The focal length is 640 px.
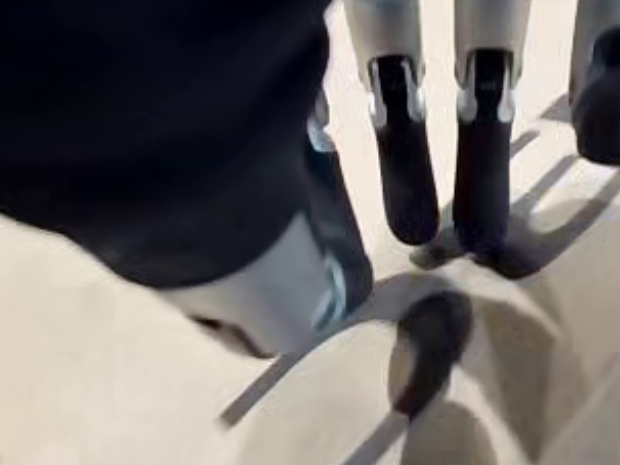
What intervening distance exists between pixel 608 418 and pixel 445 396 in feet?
0.103

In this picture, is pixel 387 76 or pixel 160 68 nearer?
pixel 160 68

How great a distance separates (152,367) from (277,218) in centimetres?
10.2

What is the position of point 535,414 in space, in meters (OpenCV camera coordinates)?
(0.041, 0.034, 0.115)

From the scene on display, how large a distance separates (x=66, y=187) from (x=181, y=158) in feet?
0.033

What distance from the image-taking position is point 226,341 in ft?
0.341

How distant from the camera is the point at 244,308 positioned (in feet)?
0.301

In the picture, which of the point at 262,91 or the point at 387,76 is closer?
the point at 262,91

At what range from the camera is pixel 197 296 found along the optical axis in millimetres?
87

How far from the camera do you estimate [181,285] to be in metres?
0.084

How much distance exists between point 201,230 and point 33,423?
0.124 metres

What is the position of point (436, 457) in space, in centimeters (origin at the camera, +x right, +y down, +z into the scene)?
(2.3, 4.1, 11.7)

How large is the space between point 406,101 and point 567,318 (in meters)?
0.058

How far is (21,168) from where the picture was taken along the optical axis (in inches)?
2.36

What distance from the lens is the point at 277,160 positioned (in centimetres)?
7.3

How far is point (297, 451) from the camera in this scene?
0.131 metres

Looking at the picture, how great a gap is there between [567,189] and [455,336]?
0.052m

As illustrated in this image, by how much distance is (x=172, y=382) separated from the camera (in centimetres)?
16.3

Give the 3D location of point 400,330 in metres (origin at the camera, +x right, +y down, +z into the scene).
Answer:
(0.020, 0.022, 0.143)

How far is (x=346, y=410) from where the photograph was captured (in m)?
0.134

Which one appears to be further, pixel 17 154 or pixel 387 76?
pixel 387 76
